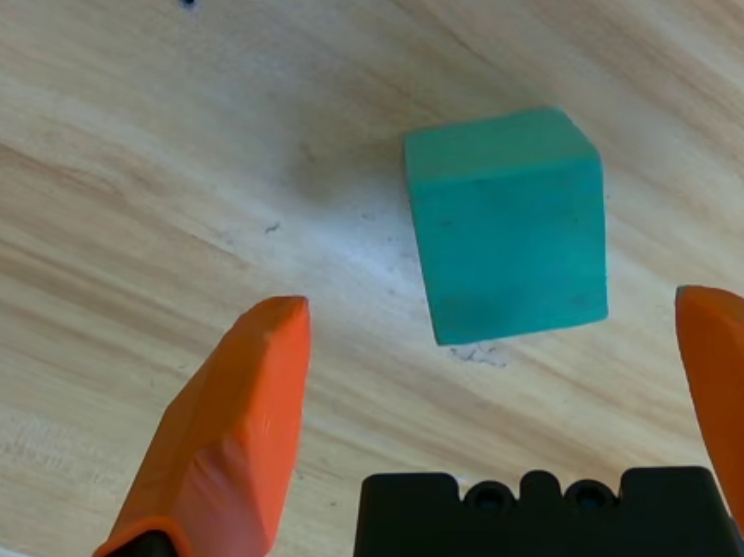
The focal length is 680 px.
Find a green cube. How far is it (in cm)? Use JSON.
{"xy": [506, 189], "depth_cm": 13.8}
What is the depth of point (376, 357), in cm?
20.2
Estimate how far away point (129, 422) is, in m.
0.206
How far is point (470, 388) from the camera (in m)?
0.210
